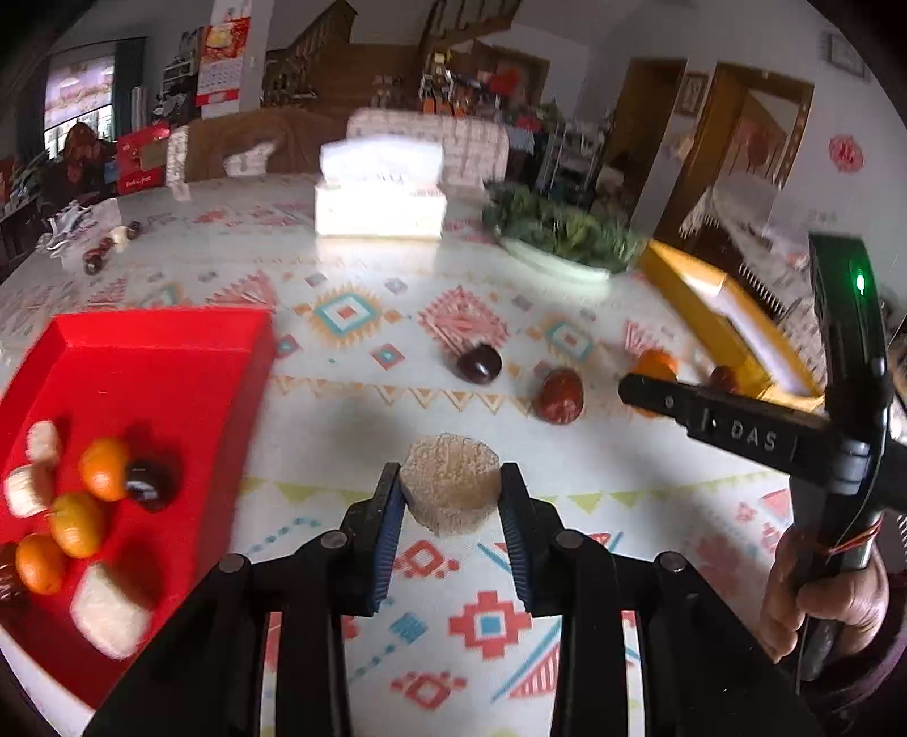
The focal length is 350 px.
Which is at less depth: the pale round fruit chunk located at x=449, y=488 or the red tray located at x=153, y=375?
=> The pale round fruit chunk sits closer.
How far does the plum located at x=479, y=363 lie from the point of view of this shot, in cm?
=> The camera is 20.8 cm from the plum located at x=479, y=363.
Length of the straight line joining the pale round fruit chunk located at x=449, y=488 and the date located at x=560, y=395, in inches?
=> The distance is about 4.4 in.
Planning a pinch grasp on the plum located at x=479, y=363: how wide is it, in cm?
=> Somewhere near 2.6 cm.
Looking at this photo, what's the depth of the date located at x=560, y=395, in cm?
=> The camera is 19.4 cm from the date located at x=560, y=395.
